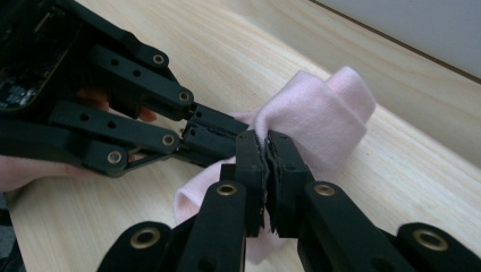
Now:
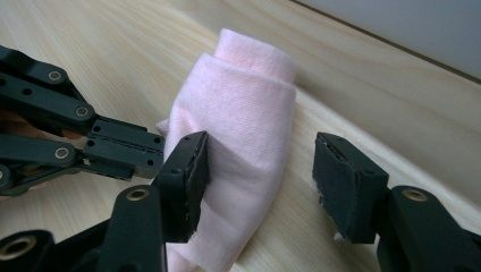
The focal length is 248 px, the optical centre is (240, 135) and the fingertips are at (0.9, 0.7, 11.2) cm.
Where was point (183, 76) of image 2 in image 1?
[243, 70]
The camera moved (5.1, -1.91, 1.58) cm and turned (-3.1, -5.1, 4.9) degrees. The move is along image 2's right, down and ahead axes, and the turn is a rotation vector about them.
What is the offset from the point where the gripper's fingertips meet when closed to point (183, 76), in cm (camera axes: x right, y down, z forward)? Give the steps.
In image 1: (243, 70)
Lens distortion: small
Without the rotation = (243, 70) rotated by (3.1, 5.1, -4.9) degrees = (259, 54)
Disparity in x = 259 - 183 = 76 px
Pixels from centre = 259 - 240 = 19 px
Depth = (focal length * move right - pixels from centre * move ahead) / disparity = (248 * 5.1 - 19 * 1.58) / 76 = (1264.8 - 30.02) / 76 = 1234.78 / 76 = 16.2 cm
Right of the camera = (x - centre x) * depth / focal length = (183 - 240) * 16.2 / 248 = -3.7 cm
Down from the camera = (y - centre y) * depth / focal length = (76 - 135) * 16.2 / 248 = -3.9 cm
Offset = (right, down, depth) - fingertips = (-3.7, -3.9, 16.2) - (0.9, 0.7, 11.2) = (-4.6, -4.6, 5.0) cm
Between the fingers? no
